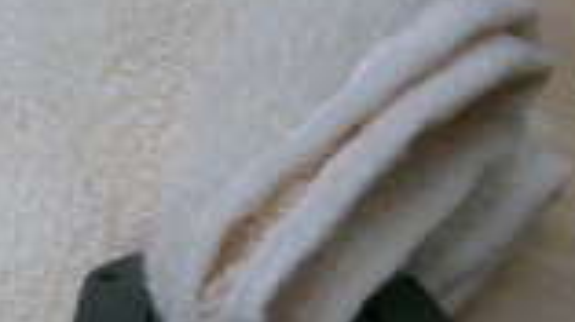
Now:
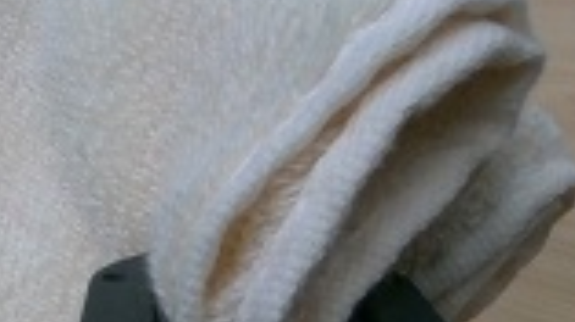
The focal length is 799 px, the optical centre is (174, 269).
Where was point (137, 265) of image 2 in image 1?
moved
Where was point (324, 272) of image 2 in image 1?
moved
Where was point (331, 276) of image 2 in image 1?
moved
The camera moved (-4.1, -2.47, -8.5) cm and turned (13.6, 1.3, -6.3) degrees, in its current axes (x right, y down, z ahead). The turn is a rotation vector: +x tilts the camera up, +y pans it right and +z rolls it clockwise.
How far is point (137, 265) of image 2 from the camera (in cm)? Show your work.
Same point in image 1: it moved, so can't triangulate
Depth by eye ≈ 8.9 cm
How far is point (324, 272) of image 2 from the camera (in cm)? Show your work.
Same point in image 1: it moved, so can't triangulate
Depth by eye ≈ 7.8 cm
